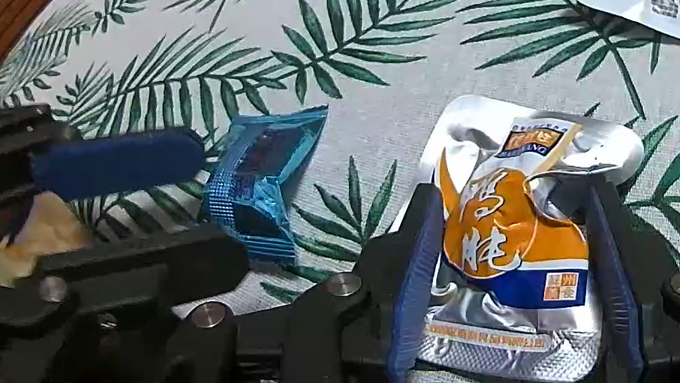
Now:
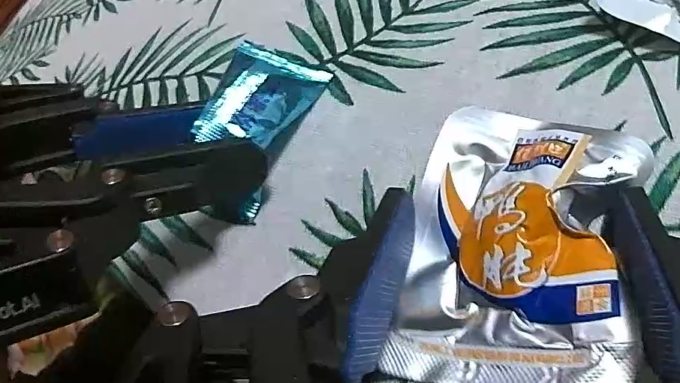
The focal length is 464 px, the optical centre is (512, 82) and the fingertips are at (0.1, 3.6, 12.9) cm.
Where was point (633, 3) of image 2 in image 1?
out of view
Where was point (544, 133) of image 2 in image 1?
[536, 121]
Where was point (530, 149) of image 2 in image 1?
[522, 136]
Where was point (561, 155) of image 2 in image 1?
[547, 143]
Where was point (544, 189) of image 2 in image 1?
[523, 176]
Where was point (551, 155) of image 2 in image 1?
[538, 142]
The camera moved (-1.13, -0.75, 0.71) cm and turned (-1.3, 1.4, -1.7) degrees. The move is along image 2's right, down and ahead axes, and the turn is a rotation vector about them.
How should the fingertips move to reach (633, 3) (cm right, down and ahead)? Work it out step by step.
Same point in image 1: out of view, so can't triangulate
Depth by eye ≈ 16.0 cm
Right of the camera = (x - centre x) · depth / focal length = (633 - 512) · 16.0 / 464 = 4.2 cm
Down from the camera = (y - centre y) · depth / focal length = (3 - 82) · 16.0 / 464 = -2.7 cm
From the fingertips = (right, down, depth) - fingertips = (4.2, -2.7, 16.0) - (0.1, 3.6, 12.9) = (4.1, -6.3, 3.1) cm
Would the fingertips close on that exact spot? no
